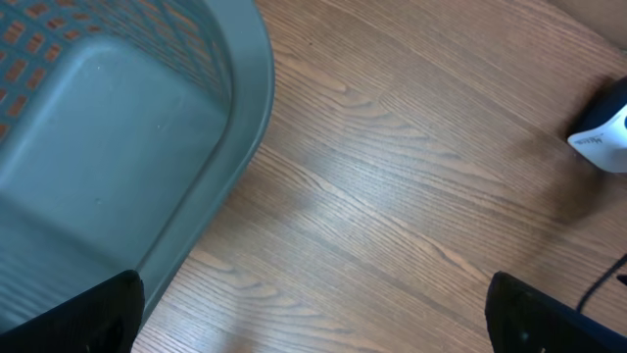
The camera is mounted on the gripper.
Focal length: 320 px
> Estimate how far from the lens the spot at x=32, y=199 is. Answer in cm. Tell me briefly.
About 39 cm from the camera.
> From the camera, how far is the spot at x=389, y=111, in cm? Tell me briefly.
Maybe 43 cm.
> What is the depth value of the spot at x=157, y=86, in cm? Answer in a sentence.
Its depth is about 40 cm.
